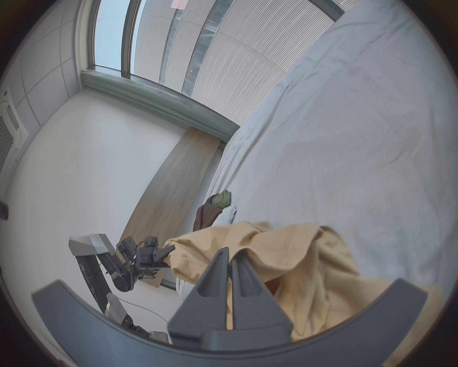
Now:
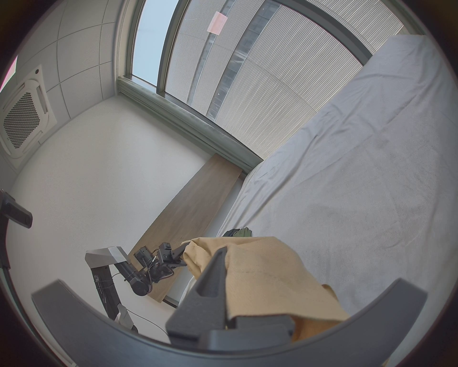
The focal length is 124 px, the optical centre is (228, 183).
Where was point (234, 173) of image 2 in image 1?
[213, 144]
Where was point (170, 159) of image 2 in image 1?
[144, 140]
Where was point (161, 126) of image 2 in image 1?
[131, 109]
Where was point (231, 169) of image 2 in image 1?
[209, 140]
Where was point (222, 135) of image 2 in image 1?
[194, 106]
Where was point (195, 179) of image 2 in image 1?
[173, 156]
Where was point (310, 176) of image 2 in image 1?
[283, 121]
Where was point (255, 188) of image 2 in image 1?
[233, 153]
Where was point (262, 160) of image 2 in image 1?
[240, 126]
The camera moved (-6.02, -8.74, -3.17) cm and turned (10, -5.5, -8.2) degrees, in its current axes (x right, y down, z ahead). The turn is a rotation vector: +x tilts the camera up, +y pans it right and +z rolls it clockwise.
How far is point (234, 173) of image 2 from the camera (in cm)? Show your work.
Same point in image 1: (213, 144)
Lens distortion: small
Without the rotation = (213, 144) rotated by (-10, 5.5, 8.2) degrees = (229, 166)
Parallax in y = 166 - 173 = -7 px, too small to triangulate
Depth ≈ 140.4 cm
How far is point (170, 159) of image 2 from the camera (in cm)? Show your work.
Same point in image 1: (144, 140)
Lens distortion: too large to triangulate
Depth ≈ 125.5 cm
